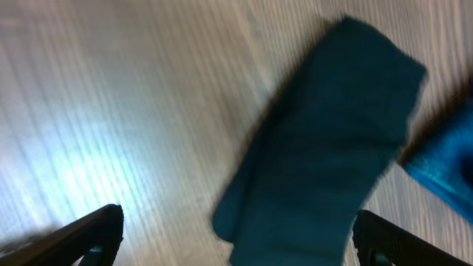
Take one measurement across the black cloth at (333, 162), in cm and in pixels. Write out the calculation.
True span ≈ 9.3 cm
Edge pixels: (262, 125), (373, 183)
Span in pixels = √((373 − 262)² + (183 − 125)²) = 125 px
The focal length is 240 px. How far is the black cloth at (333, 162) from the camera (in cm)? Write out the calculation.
Distance from the camera = focal length × true span / span in pixels = 240 × 9.3 / 125 = 17.9 cm
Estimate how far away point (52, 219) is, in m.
0.186
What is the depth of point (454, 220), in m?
0.225
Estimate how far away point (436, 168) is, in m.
0.183
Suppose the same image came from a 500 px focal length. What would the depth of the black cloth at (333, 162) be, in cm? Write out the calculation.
Distance from the camera = focal length × true span / span in pixels = 500 × 9.3 / 125 = 37.2 cm
